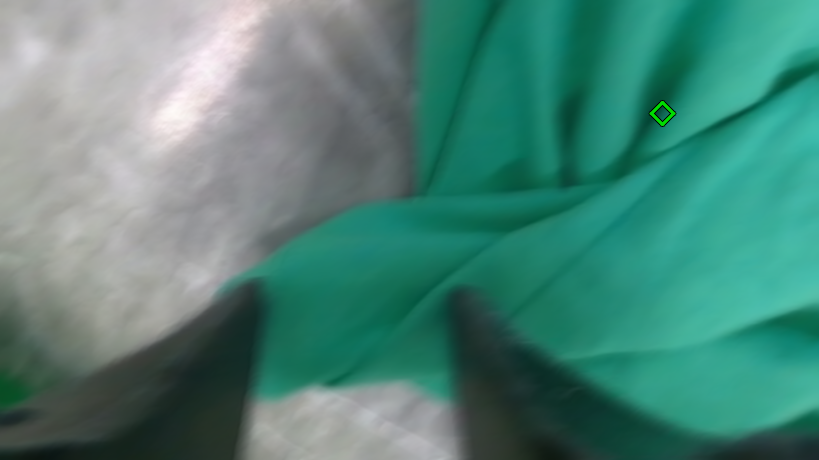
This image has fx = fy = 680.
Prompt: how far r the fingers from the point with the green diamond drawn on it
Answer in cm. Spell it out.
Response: Seven centimetres.

